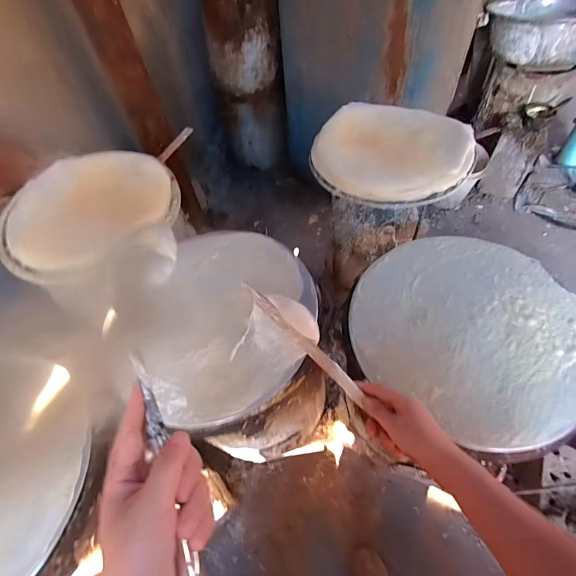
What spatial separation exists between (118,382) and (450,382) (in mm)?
504

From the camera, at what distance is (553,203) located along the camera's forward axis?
73.13 inches

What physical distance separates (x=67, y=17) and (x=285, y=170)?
4.236ft

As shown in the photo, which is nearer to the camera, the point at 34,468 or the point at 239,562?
the point at 34,468

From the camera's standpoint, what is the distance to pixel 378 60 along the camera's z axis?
4.419ft

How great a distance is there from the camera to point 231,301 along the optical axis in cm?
58.0

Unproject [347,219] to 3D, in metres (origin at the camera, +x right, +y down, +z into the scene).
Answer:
(0.179, -0.207, 1.002)

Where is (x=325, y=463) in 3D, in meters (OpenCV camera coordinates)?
(0.134, 0.632, 1.201)

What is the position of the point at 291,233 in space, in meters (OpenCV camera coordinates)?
(0.018, -0.301, 1.834)

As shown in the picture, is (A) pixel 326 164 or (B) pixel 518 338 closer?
(B) pixel 518 338

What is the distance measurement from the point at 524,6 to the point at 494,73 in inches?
13.54

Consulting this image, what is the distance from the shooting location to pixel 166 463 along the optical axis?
0.799 feet

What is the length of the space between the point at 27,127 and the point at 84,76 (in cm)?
26.9

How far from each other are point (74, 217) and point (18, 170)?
0.329 meters

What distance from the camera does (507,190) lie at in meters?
1.911

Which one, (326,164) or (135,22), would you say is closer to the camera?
(326,164)

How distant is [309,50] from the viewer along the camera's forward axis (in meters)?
1.453

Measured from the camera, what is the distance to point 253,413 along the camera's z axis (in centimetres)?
49.0

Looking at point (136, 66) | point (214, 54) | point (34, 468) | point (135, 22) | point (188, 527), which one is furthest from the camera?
point (214, 54)

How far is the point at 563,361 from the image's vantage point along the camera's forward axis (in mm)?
494

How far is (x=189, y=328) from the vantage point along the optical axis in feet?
1.838

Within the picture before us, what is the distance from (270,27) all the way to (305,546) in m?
2.148

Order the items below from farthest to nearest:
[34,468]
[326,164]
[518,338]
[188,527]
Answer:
[326,164]
[518,338]
[34,468]
[188,527]
